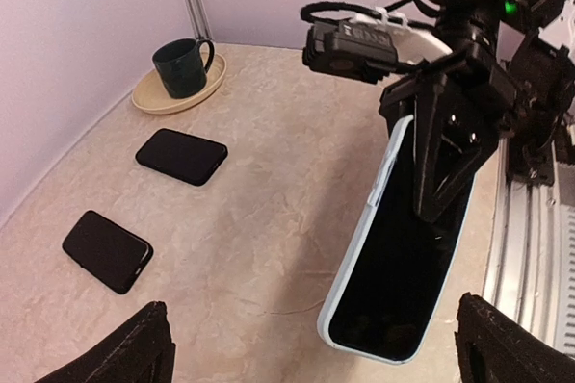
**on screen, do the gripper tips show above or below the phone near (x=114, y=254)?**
In the camera image, the gripper tips are below the phone near (x=114, y=254).

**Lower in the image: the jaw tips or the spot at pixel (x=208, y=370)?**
In the image, the spot at pixel (x=208, y=370) appears lower than the jaw tips.

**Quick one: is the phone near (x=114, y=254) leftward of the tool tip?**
Yes

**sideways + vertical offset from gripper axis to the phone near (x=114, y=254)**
Shift 0.243 meters to the left and 0.186 meters down.

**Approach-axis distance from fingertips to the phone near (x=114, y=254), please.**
That'd be 0.211 meters.

